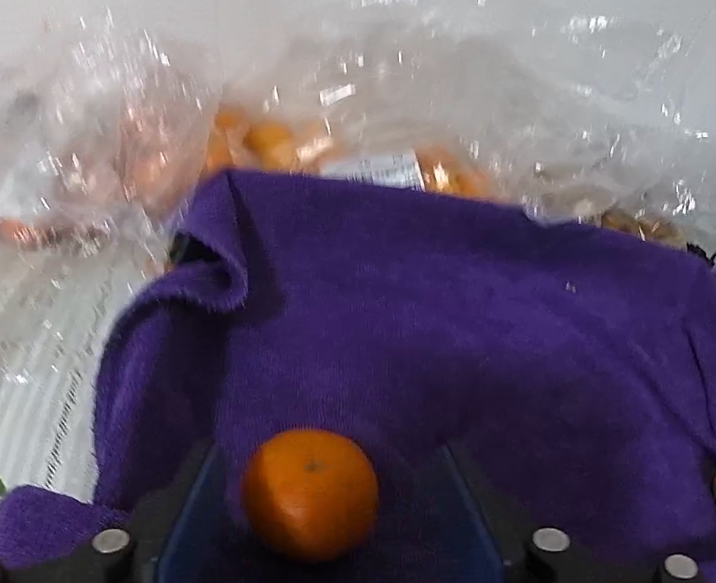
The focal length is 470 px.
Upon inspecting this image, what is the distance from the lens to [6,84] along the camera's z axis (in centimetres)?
18.7

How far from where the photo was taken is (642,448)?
7.11 inches

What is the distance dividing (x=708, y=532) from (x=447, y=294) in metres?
0.18

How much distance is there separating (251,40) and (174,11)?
0.06 meters

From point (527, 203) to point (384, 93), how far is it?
106 millimetres

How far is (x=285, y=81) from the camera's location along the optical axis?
26.0 centimetres

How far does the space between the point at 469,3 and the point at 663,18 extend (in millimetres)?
183

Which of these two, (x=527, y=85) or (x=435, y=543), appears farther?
(x=527, y=85)

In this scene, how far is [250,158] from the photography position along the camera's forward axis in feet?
0.80

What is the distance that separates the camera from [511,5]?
0.24m

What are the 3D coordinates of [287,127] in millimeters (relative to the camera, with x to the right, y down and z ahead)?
(-38, -92, 248)

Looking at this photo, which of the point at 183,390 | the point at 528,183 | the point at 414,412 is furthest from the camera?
the point at 528,183

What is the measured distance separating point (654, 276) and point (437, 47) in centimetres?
20.0

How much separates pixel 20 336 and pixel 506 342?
0.23m

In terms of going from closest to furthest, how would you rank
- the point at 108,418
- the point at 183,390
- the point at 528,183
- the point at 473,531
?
the point at 473,531 < the point at 108,418 < the point at 183,390 < the point at 528,183

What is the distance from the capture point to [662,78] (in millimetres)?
243

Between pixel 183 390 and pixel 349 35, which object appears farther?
pixel 349 35

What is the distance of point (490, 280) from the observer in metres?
0.25

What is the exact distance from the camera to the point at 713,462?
0.582 ft

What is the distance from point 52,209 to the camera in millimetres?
197

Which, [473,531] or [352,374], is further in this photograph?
[352,374]

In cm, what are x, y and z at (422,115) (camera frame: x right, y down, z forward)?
(4.0, -10.7, 26.9)

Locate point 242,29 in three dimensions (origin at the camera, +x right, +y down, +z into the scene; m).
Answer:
(-0.075, -0.178, 0.274)
